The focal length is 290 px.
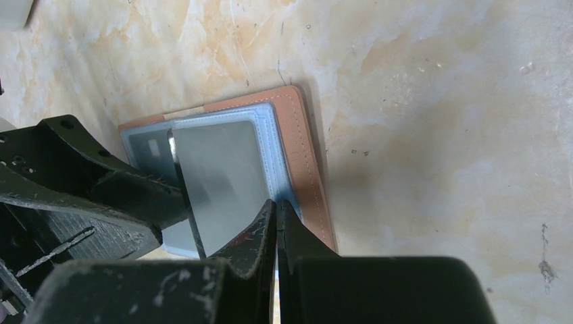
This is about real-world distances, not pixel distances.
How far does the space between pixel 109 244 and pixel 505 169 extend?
0.18m

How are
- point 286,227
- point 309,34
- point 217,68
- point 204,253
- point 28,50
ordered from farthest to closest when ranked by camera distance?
point 28,50, point 204,253, point 217,68, point 309,34, point 286,227

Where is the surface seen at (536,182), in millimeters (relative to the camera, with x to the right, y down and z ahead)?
(84, 6, 97)

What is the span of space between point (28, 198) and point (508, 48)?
0.21m

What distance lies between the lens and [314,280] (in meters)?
0.03

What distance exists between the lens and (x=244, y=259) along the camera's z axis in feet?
0.25

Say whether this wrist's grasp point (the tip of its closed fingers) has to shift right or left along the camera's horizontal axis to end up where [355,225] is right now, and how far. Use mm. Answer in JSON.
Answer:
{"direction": "right", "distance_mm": 36}

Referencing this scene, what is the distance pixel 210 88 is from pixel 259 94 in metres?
0.04

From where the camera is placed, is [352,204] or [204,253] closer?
[352,204]

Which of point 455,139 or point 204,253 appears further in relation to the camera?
point 204,253

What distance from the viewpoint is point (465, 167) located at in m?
0.11

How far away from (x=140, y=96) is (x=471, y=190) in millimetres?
199

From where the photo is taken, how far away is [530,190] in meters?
0.10

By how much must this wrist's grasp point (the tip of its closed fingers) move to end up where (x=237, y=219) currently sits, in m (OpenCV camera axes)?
(-0.024, 0.011, 0.016)

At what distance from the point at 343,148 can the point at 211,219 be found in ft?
0.31

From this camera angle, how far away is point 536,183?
0.317 ft

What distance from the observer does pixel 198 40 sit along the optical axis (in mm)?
157

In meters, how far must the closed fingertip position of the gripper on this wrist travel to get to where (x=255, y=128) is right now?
0.04

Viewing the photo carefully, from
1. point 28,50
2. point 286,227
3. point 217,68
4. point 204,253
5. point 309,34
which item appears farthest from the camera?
point 28,50

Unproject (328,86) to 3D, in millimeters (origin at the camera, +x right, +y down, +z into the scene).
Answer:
(18, -33, 126)

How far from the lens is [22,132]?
7.15 inches

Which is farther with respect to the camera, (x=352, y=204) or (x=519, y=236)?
(x=352, y=204)

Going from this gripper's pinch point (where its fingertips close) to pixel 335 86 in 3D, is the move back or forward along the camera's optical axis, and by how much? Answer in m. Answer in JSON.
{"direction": "back", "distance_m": 0.025}

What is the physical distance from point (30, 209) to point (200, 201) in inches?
3.41

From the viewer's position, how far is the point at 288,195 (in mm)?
146

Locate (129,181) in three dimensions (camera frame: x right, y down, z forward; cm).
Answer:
(-9.6, 1.1, 17.7)

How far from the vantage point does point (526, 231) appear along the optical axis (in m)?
0.10
